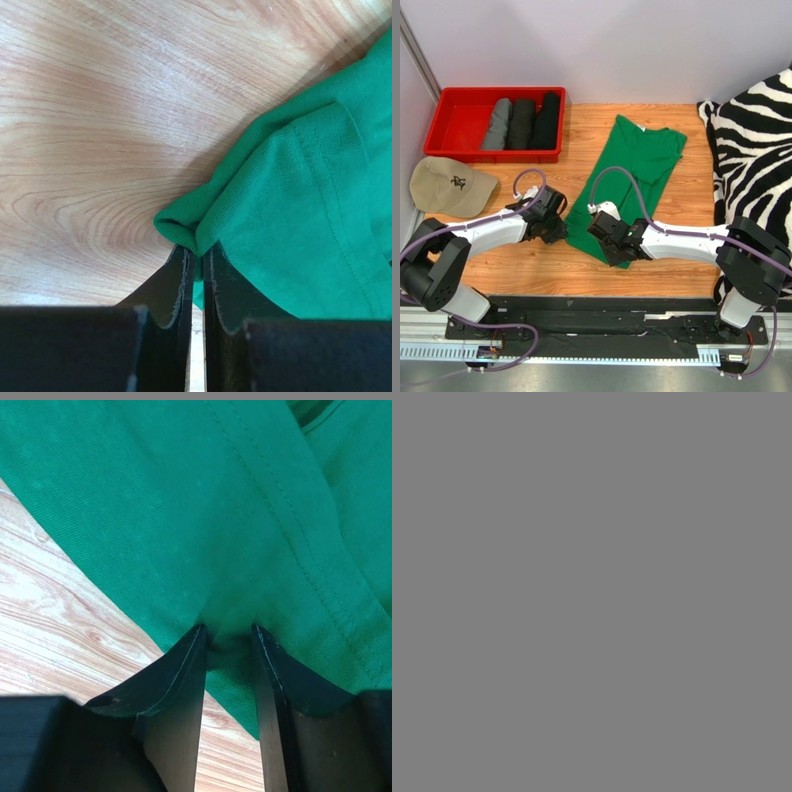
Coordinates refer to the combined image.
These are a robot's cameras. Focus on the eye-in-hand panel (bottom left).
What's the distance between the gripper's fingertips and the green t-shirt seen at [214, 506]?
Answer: ~5.4 centimeters
